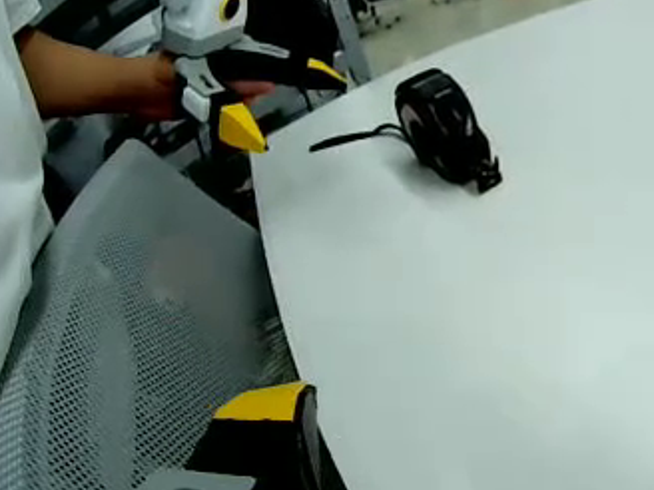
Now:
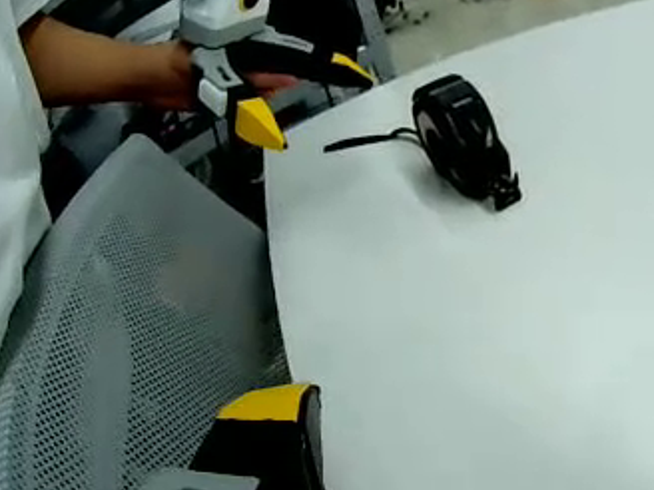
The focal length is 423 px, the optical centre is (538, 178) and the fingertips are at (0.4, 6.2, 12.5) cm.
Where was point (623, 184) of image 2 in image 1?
[598, 164]
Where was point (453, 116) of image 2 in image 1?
[435, 106]
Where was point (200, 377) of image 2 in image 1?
[204, 373]
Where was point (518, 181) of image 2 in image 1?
[498, 164]
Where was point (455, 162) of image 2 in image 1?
[439, 150]
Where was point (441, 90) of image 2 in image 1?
[422, 83]
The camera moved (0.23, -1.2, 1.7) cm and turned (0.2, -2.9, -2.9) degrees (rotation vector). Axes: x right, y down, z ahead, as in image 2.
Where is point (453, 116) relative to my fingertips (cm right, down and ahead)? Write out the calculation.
In image 1: (435, 106)
Lens distortion: too large to triangulate
Depth ≈ 31.9 cm
Right of the camera ≈ -6.6 cm
Down from the camera ≈ -4.8 cm
Offset = (right, down, depth) - fingertips = (-6.6, -4.8, 31.9) - (0.4, 6.2, 12.5) = (-7.0, -11.0, 19.4) cm
Between the fingers? no
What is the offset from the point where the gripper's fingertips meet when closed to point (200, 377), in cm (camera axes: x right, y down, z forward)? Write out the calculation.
In image 1: (204, 373)
Lens distortion: too large to triangulate
Depth ≈ 17.9 cm
Right of the camera ≈ -21.2 cm
Down from the camera ≈ 12.5 cm
Offset = (right, down, depth) - fingertips = (-21.2, 12.5, 17.9) - (0.4, 6.2, 12.5) = (-21.6, 6.3, 5.4) cm
Between the fingers? no
